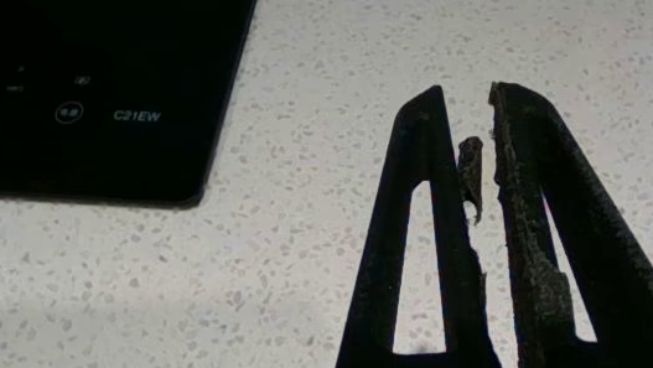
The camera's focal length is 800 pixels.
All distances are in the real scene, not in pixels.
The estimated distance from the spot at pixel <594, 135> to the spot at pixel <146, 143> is 20 cm.
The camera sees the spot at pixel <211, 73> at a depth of 37 cm.
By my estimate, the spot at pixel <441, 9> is 38 cm from the camera.
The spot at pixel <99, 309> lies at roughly 33 cm from the camera.
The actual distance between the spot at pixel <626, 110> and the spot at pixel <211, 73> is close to 19 cm.
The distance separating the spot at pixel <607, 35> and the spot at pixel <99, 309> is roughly 26 cm.
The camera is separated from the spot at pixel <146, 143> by 36 cm.
